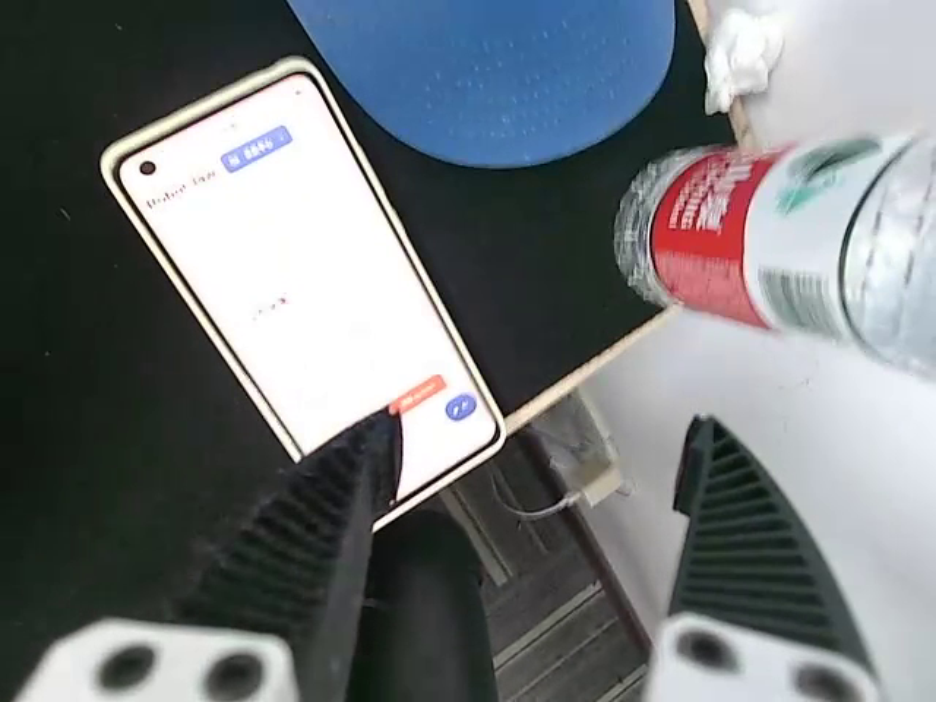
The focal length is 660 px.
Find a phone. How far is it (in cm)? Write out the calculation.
Position in the image: (294, 280)
Edge pixels: (220, 350), (408, 242)
Size in the image = √((408 − 220)² + (350 − 242)²) = 217 px
True size ≈ 7.7 cm
Distance = focal length × true size ÷ size in the image = 660 × 7.7 ÷ 217 = 23.4 cm
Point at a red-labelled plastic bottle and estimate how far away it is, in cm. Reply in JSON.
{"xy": [775, 242], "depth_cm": 19.0}
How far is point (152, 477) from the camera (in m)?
0.239
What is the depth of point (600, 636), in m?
1.336
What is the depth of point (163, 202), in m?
0.217
